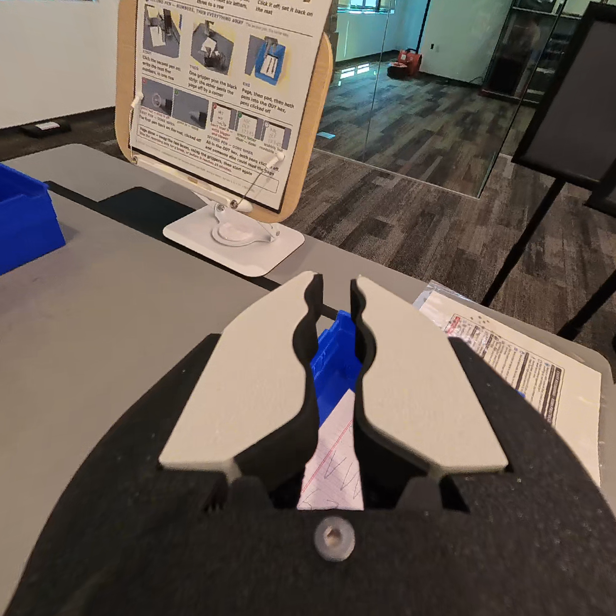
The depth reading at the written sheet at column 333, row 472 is 35.5 cm.
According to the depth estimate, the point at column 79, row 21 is 267.0 cm from the camera.
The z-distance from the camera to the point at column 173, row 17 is 44.5 cm.
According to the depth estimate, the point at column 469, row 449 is 6.3 cm from the camera.
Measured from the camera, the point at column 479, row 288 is 172.5 cm away.
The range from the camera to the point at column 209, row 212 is 69.6 cm.
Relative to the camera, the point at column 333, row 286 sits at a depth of 57.1 cm.
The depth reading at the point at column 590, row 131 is 67.8 cm.
